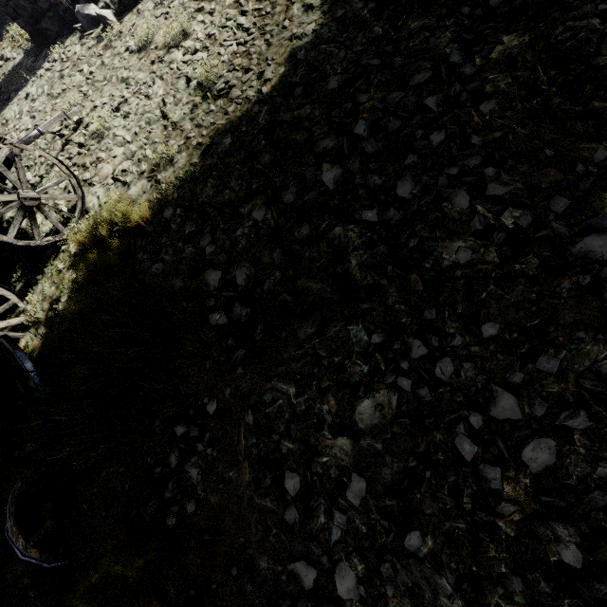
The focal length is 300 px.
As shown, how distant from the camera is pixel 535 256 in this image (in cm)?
216

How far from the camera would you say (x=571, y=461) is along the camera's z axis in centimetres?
179

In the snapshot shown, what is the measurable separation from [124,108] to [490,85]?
4.91 metres

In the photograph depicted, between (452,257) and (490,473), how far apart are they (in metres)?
1.49

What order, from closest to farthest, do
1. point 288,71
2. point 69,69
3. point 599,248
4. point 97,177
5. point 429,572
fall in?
1. point 429,572
2. point 599,248
3. point 288,71
4. point 97,177
5. point 69,69

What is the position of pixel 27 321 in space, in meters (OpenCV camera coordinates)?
(-3.69, 0.25, 4.05)

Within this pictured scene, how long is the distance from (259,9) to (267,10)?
0.73 ft

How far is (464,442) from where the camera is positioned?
1.97 meters

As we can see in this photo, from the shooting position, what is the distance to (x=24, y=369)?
310cm

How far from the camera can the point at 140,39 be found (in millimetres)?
4953

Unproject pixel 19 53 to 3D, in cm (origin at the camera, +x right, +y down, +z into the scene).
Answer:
(-617, -543, 659)

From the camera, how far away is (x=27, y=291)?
4145 millimetres

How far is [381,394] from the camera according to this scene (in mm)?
2268

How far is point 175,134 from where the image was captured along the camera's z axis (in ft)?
13.2

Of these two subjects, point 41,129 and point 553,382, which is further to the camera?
point 41,129

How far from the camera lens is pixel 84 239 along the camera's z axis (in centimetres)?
385

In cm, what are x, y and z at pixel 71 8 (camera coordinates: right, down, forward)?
(-444, -566, 582)

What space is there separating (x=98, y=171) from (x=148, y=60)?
203cm

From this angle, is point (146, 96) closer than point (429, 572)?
No

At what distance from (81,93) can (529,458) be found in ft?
25.3

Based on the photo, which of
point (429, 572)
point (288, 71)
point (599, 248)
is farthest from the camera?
point (288, 71)

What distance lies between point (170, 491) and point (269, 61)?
15.9ft
